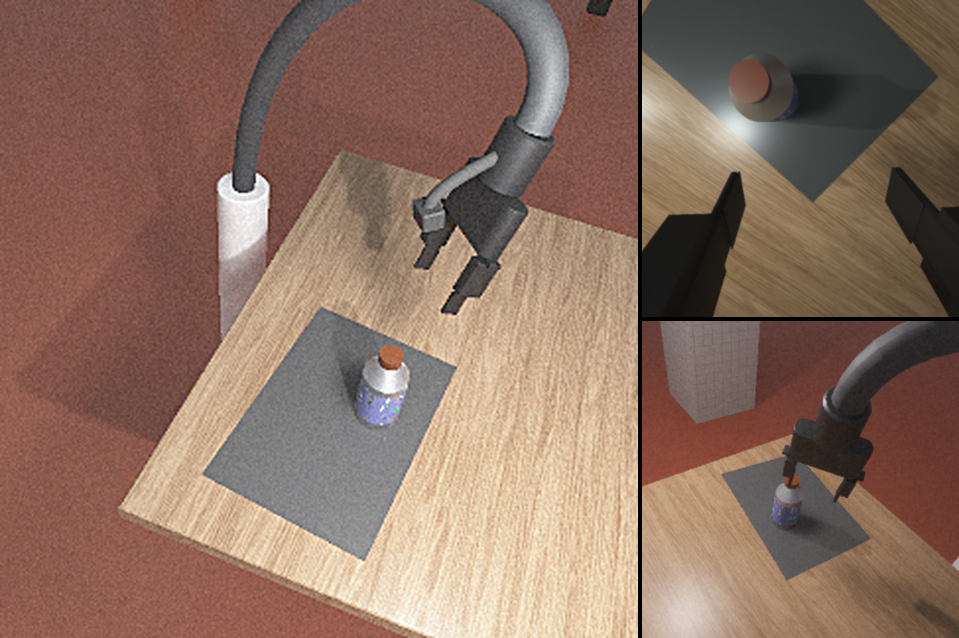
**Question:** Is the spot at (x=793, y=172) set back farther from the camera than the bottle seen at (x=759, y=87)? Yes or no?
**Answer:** Yes.

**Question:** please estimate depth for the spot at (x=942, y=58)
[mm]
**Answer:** 269 mm.

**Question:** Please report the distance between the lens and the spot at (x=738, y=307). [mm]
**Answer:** 345 mm.

